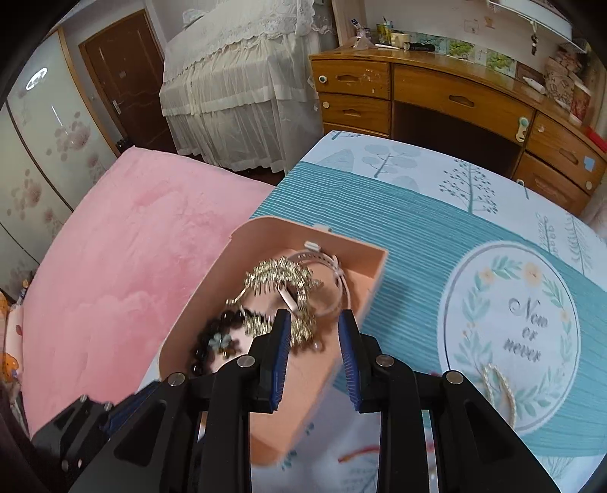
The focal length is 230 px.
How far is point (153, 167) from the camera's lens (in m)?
0.75

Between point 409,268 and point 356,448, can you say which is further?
point 409,268

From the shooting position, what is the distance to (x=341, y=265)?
21.2cm

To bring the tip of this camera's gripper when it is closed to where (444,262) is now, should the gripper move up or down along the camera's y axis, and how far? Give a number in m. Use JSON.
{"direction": "up", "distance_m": 0.035}

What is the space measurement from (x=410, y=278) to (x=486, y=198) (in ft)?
0.57

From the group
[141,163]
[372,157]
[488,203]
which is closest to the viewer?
[488,203]

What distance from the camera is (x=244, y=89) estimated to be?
865 mm

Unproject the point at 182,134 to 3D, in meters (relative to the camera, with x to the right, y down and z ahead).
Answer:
(-1.102, -1.062, 1.535)

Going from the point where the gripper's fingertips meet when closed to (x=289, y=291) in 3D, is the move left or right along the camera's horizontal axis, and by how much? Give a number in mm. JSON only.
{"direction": "left", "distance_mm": 20}

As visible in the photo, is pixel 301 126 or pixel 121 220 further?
pixel 301 126

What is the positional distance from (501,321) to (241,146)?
57.46 inches

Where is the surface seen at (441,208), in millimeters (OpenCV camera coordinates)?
(150, -61, 239)

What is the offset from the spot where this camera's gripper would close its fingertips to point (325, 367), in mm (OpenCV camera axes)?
(9, 48, 43)

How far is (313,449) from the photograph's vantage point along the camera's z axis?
0.14m

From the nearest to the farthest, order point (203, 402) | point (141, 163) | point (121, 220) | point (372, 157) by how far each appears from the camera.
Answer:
point (203, 402), point (372, 157), point (121, 220), point (141, 163)

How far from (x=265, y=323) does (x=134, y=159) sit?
136.1cm

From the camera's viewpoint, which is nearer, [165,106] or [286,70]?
[286,70]

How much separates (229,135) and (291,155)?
0.48 m

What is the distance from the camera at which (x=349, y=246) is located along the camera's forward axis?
0.596ft

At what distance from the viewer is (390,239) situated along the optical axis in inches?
9.00

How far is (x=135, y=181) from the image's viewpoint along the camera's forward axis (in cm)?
74.2

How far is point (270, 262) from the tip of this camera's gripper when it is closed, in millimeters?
78

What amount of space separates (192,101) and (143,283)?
1346 millimetres

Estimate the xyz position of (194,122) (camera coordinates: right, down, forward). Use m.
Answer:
(-0.835, -0.970, 1.275)

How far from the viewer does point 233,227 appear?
17.97 inches

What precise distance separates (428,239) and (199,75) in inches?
59.42

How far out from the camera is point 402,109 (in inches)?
26.74
